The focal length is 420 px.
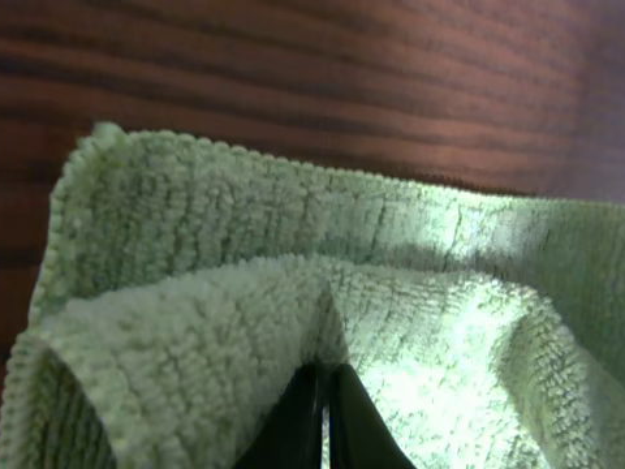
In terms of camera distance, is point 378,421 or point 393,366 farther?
point 393,366

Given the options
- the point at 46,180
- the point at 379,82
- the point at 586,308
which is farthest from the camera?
the point at 586,308

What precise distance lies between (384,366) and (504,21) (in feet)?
0.312

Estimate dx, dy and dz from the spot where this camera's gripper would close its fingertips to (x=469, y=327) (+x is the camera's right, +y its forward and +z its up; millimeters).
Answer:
(40, 16, 9)

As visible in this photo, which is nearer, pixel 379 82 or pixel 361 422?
pixel 361 422

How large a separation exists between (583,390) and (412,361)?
1.99 inches

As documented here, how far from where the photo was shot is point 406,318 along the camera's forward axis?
10.2cm

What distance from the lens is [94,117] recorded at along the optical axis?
6.4 centimetres

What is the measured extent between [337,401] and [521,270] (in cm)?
8.3

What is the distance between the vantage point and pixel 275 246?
8.6 centimetres

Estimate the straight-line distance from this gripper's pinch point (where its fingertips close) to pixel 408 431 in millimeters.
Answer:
35

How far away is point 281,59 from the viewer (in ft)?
0.256

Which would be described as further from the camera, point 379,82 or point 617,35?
point 617,35

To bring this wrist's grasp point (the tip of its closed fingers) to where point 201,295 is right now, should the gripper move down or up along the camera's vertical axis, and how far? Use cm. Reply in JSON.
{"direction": "up", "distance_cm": 2.4}

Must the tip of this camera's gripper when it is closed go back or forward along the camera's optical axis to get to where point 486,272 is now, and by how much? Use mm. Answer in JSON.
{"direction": "forward", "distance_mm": 27}

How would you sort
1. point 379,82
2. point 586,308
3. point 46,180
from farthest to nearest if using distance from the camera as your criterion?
1. point 586,308
2. point 379,82
3. point 46,180

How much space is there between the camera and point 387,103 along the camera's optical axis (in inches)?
3.73

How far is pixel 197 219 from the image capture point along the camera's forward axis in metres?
0.075

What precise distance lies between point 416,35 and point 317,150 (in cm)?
3.6

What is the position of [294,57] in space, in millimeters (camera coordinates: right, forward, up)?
(-3, 79, 33)

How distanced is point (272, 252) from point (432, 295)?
0.142 feet

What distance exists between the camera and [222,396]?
68mm

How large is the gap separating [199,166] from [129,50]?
0.020 metres

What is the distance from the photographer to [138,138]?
0.220ft

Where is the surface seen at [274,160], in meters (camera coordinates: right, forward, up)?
(-0.007, 0.081, 0.014)

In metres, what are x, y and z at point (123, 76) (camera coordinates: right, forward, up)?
(-0.029, 0.064, 0.024)

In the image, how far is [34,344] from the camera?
0.204ft
